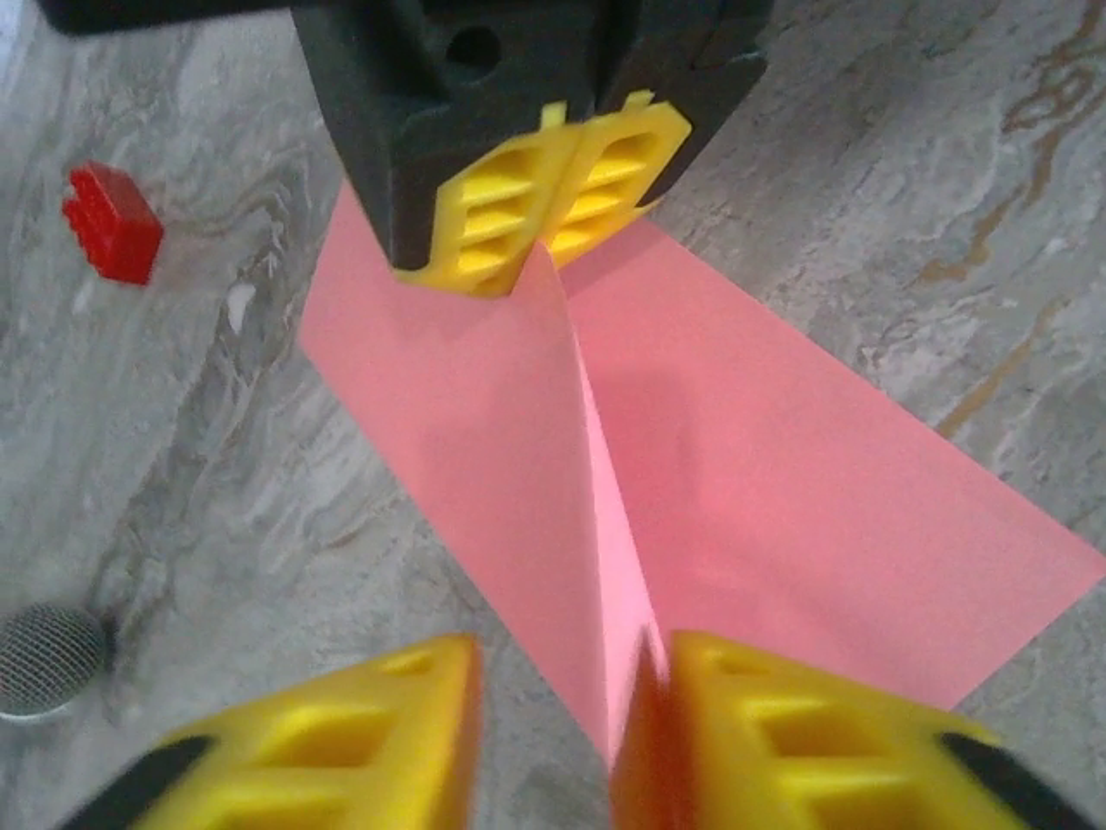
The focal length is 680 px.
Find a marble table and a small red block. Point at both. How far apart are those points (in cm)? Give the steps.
Marble table: pixel (899, 156), depth ≈ 12.2 cm
Small red block: pixel (111, 222), depth ≈ 30.3 cm
Difference in the image plane ≈ 26.8 cm
Depth difference = 30.3 - 12.2 = 18.1 cm
Straight-line distance = √(difference in the image plane² + depth difference²) = √(26.8² + 18.1²) = 32.3 cm
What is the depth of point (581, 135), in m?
0.086
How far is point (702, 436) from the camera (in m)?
0.143
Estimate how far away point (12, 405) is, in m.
0.450
